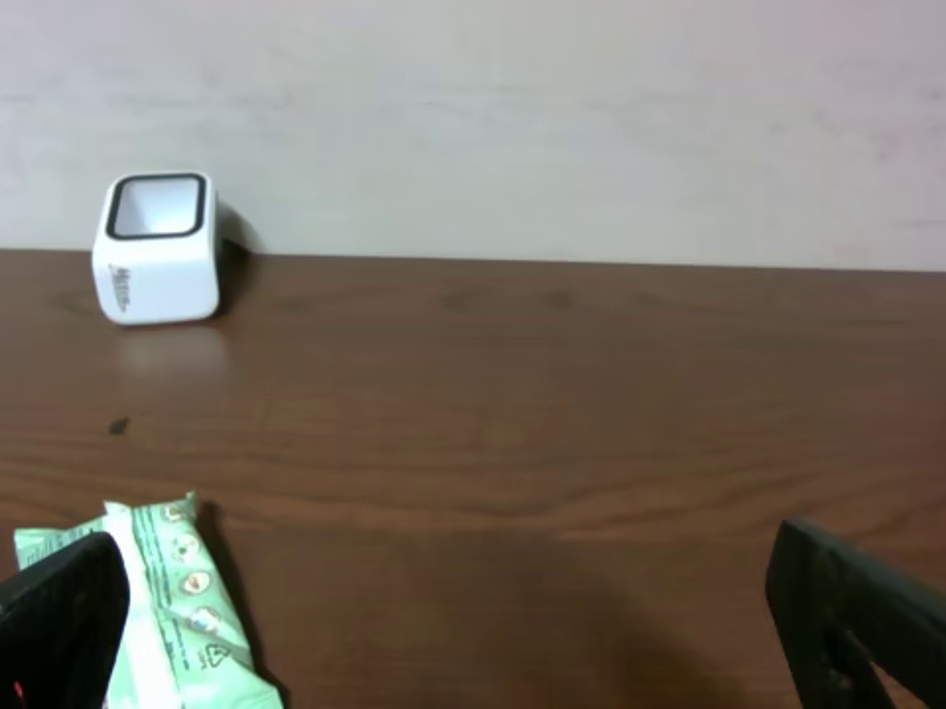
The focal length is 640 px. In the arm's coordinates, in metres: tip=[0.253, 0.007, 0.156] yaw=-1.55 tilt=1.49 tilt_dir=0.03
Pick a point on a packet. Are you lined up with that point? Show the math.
Packet: pixel (186, 662)
Where the gripper would land if it went straight down: below the image
Gap right in the image ~ -0.092 m
Gap up in the image ~ 0.080 m
Image right, in the arm's axes = (cos(yaw), sin(yaw)) = (cos(-1.55), sin(-1.55)) = (0.021, -1.000)
Image up, in the arm's axes = (-sin(yaw), cos(yaw)) = (1.000, 0.021)
Move = gap right * image right + gap up * image up = -0.092 * (0.021, -1.000) + 0.080 * (1.000, 0.021) = (0.078, 0.094) m
New position = tip + move = (0.253, 0.007) + (0.078, 0.094) = (0.331, 0.101) m
Length of the move = sqrt(0.078**2 + 0.094**2) = 0.122 m
Lined up (within 0.02 m)? 0.122 >= 0.02, so no
